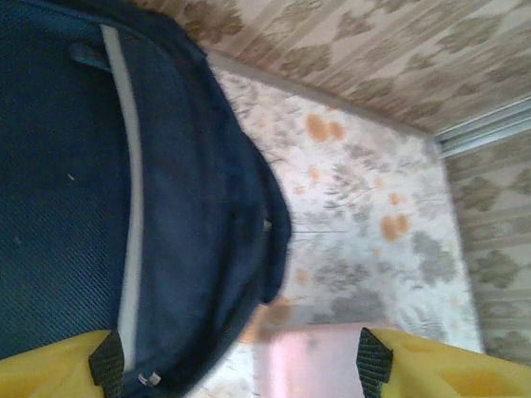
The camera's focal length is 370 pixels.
How much lateral travel brings the tool tip in line with the pale pink pencil case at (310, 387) in metres? Digits only. Use signs: + is right.
+0.068
Based on the wrist camera, what up or down move of the end effector aligns it with the pale pink pencil case in metres? Digits only. Count up as positive.
-0.223
What's the range from the camera to the pale pink pencil case in metres? Digits only.
0.341
